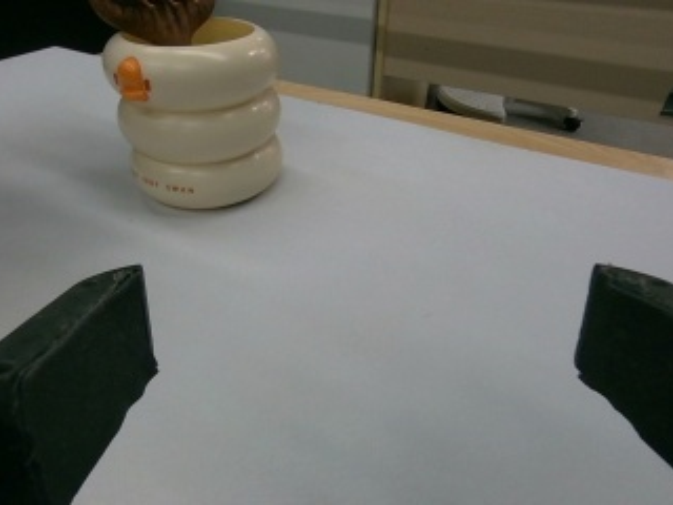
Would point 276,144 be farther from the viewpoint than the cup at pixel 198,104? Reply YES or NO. YES
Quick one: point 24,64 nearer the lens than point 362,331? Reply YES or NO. NO
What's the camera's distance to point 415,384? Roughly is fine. 19 cm
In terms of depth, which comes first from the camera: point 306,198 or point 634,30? point 306,198
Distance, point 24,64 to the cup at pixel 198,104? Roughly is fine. 44 cm
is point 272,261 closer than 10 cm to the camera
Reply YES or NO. NO
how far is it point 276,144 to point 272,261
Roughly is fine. 10 cm
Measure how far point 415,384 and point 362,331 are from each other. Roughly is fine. 4 cm
